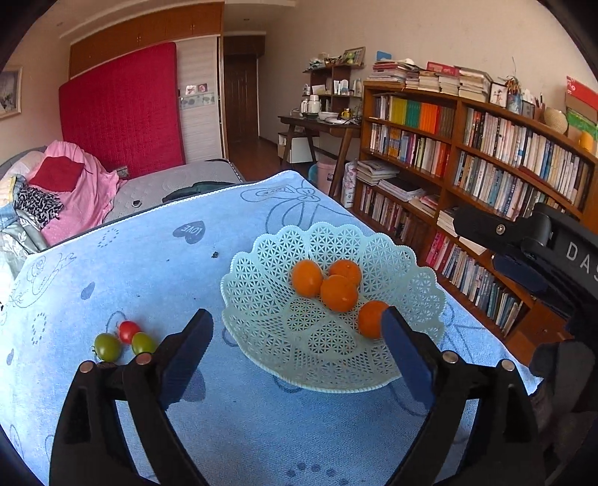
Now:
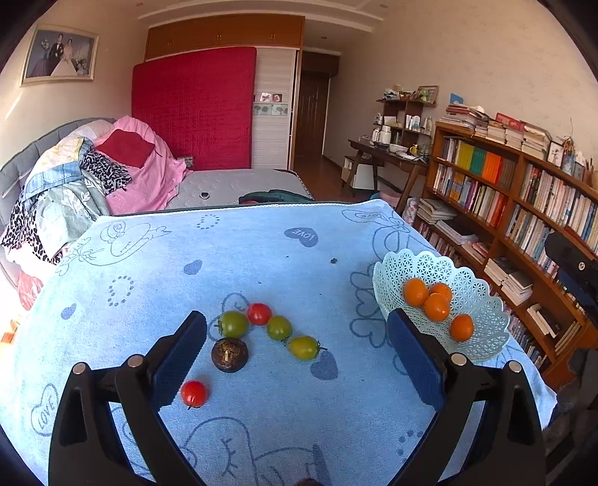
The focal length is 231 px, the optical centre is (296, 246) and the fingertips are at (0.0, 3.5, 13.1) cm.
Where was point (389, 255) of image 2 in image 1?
[263, 238]
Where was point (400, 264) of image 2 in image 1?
[285, 246]
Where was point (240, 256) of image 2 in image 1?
[126, 269]
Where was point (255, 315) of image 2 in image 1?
[124, 334]
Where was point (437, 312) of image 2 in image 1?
[338, 301]
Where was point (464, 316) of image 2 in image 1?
[374, 303]
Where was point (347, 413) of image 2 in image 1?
[219, 441]
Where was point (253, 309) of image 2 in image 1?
[120, 328]
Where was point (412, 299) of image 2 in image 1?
[304, 288]
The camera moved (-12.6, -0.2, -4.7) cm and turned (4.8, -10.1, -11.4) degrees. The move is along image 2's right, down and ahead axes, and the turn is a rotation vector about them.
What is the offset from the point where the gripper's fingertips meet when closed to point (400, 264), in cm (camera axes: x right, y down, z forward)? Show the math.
Match in image 1: (285, 246)
Lens distortion: too large to triangulate
Depth ≈ 32.8 cm
Right of the camera ≈ 16.0 cm
Down from the camera ≈ 2.8 cm
From the fingertips = (right, down, depth) - fingertips = (16.0, 2.8, 32.8) - (0.0, 3.5, 13.1) = (16.0, -0.7, 19.7) cm
Between the fingers? no
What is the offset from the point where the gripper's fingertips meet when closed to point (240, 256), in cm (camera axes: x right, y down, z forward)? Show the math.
Match in image 1: (126, 269)
Lens distortion: too large to triangulate
Depth ≈ 38.2 cm
Right of the camera ≈ -9.5 cm
Down from the camera ≈ 1.6 cm
From the fingertips = (right, down, depth) - fingertips = (-9.5, 1.6, 38.2) - (0.0, 3.5, 13.1) = (-9.5, -1.9, 25.1) cm
Between the fingers? no
